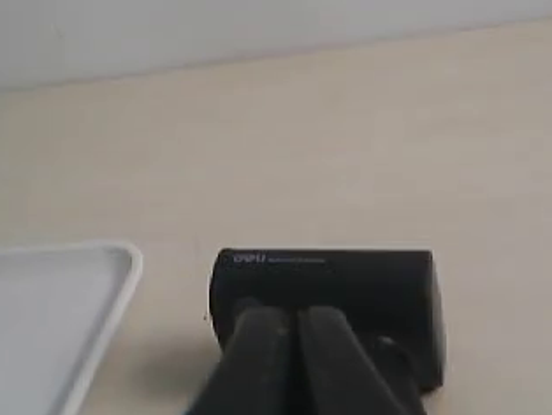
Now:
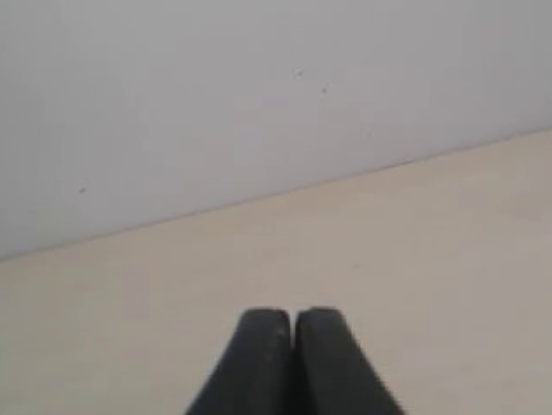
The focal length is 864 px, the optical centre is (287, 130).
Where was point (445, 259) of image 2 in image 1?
out of view
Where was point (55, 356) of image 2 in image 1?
[313, 159]
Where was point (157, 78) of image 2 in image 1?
out of view
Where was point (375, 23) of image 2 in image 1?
out of view
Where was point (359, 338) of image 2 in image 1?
out of view
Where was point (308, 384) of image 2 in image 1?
on the gripper
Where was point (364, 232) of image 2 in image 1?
out of view
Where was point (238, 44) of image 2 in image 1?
out of view
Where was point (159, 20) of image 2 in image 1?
out of view
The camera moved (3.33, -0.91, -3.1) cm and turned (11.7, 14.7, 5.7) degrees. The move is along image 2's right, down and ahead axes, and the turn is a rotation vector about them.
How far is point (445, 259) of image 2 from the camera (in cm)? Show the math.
Match in image 1: out of view, so can't triangulate
Depth ≈ 57.5 cm
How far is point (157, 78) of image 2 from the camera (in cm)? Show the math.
Match in image 1: out of view, so can't triangulate
Depth ≈ 66.5 cm
